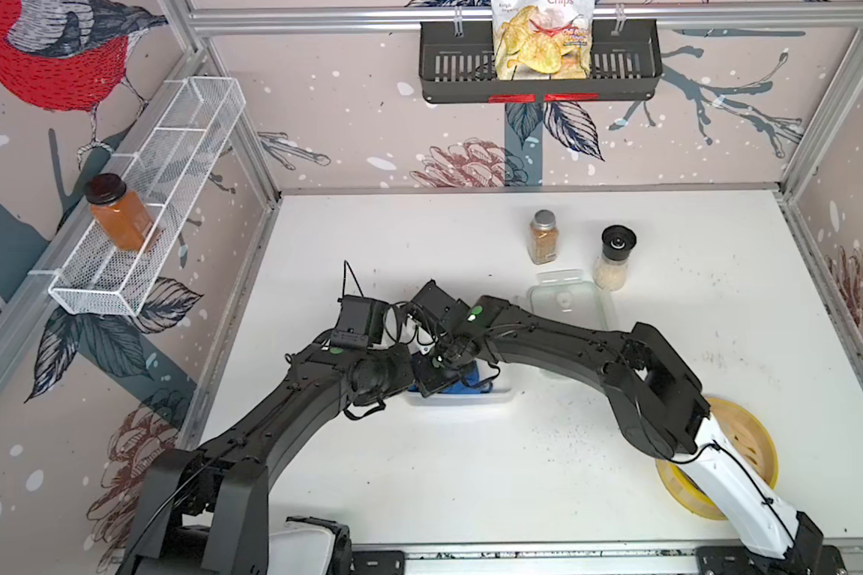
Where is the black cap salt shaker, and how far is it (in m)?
(618, 241), 0.988 m
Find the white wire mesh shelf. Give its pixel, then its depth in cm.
(166, 159), 85.3 cm
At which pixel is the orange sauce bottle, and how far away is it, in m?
(117, 212), 0.670 m
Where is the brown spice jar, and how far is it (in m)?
(544, 231), 1.040 m
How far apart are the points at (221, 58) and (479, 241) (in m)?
0.599
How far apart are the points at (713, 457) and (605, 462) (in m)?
0.274
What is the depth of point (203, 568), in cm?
41.8
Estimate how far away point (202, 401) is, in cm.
97.6
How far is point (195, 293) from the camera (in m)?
0.995
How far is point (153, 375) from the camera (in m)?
0.875
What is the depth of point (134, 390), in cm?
82.5
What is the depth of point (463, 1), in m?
0.966
